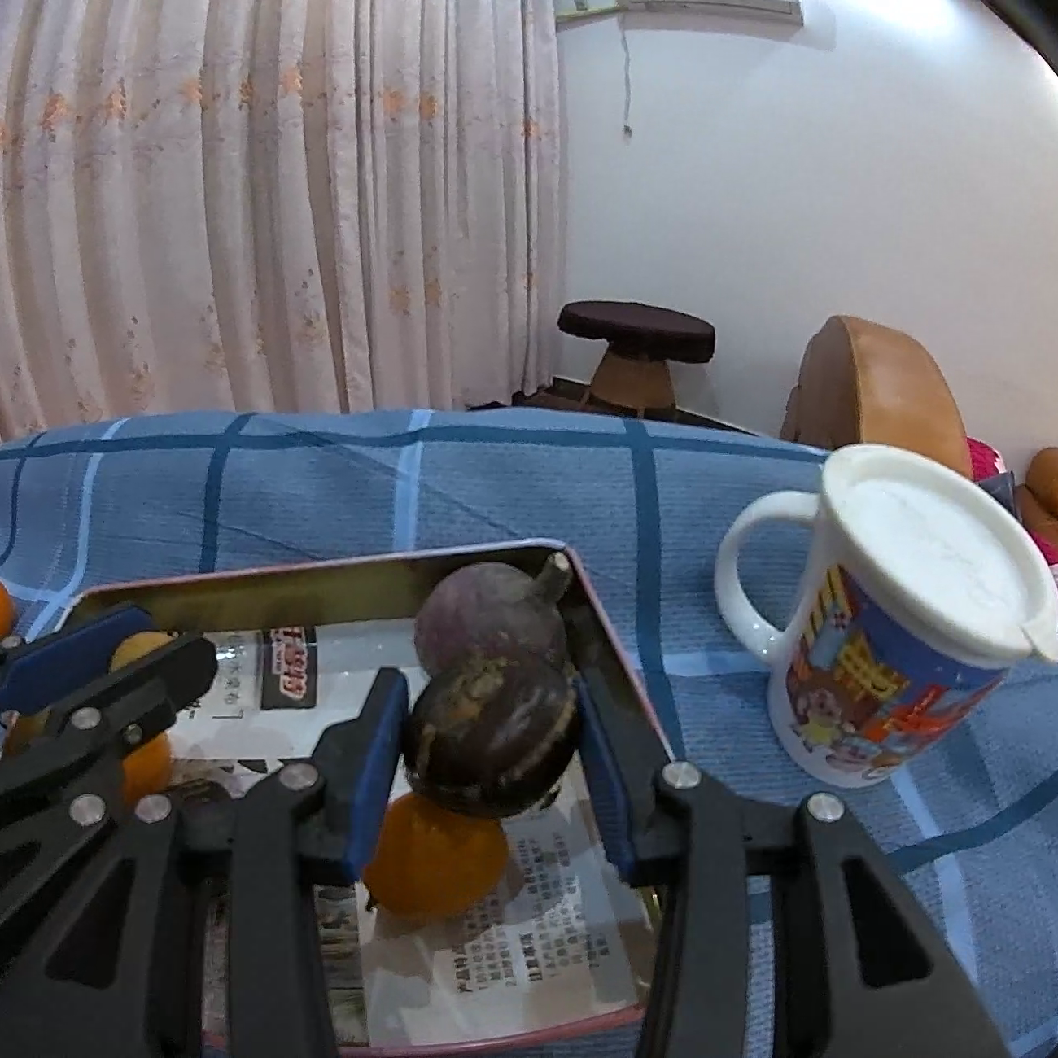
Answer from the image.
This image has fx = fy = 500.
What depth would a depth sensor at the camera report for the stool at (644, 336)? [cm] Round it. Answer in JSON.

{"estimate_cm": 160}

Tell me if the dark brown round fruit at (491, 736) would slide into a 5 cm opening without touching the sides. Answer in JSON.

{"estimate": true}

Report the depth value at the orange at (437, 861). [cm] Round it. Answer in JSON.

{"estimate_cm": 10}

What's the distance to the dark brown round fruit at (491, 736) from the camera position? [cm] Round it. Answer in JSON.

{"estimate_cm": 9}

